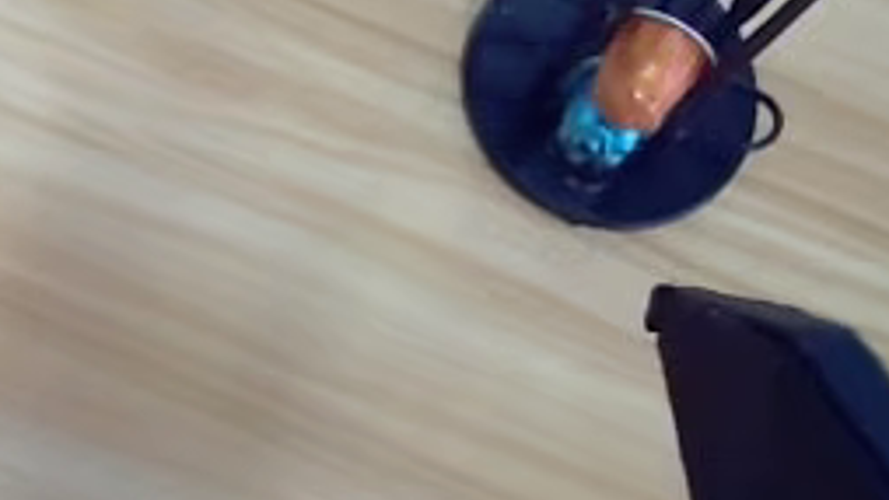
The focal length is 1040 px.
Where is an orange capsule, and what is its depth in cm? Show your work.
Position in the image: (656, 57)
Edge pixels: (608, 51), (683, 95)
Size in the image = sqrt((683 - 608)**2 + (95 - 51)**2) = 87 px
True size ~ 2.6 cm
Depth = focal length * true size / size in the image = 1040 * 2.6 / 87 = 31.1 cm
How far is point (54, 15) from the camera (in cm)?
37.0
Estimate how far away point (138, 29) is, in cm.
37.3
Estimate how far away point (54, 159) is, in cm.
36.0
